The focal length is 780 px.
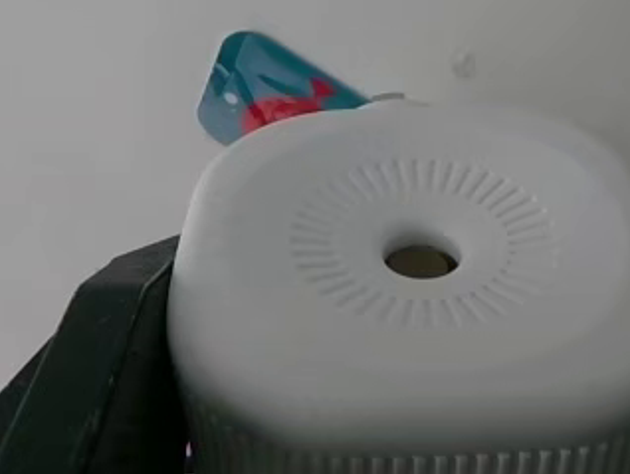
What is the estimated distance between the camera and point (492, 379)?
0.226ft

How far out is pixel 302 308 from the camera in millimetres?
76

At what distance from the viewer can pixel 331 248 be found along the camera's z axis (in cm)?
8.3

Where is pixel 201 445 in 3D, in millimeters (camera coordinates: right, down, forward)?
(-11, 20, 79)

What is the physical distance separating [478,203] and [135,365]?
0.042 m

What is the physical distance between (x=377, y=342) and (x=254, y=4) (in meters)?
0.221

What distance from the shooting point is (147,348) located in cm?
7.5

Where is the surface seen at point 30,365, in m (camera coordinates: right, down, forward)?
(-0.024, 0.011, 0.069)

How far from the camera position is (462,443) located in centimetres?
6.8

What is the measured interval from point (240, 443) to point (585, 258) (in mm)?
39

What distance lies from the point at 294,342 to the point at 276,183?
2.5cm

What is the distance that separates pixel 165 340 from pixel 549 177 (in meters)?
0.047

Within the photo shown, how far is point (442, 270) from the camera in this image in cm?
9.0

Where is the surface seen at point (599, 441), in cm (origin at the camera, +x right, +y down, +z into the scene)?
(2.5, 1.8, 6.9)

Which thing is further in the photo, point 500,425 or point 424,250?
point 424,250

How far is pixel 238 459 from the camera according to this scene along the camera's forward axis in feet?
0.243

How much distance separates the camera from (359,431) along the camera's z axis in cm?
6.8

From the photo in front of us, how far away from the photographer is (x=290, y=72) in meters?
0.286
